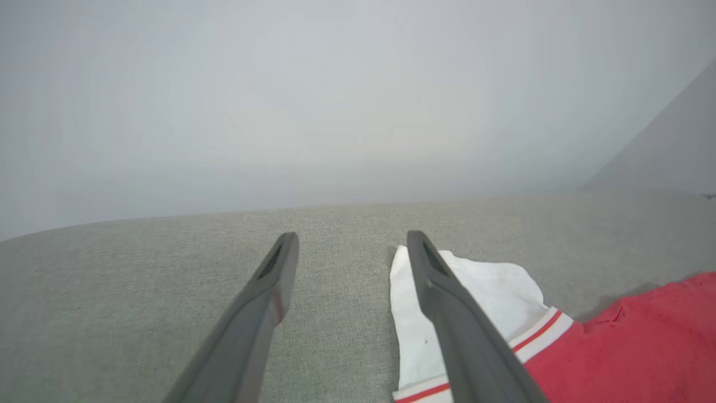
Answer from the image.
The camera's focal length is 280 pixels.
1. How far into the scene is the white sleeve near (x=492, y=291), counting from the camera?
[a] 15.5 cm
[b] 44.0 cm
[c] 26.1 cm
[c] 26.1 cm
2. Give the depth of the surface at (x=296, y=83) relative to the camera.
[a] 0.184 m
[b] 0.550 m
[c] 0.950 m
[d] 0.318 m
[d] 0.318 m
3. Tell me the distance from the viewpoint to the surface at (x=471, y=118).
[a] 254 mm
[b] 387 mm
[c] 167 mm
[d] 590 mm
[b] 387 mm
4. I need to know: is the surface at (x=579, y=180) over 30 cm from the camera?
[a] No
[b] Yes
[b] Yes
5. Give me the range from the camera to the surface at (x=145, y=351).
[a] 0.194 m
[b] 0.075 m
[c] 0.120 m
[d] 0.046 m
[a] 0.194 m
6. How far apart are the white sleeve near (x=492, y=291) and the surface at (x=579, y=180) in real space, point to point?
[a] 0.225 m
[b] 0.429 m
[b] 0.429 m
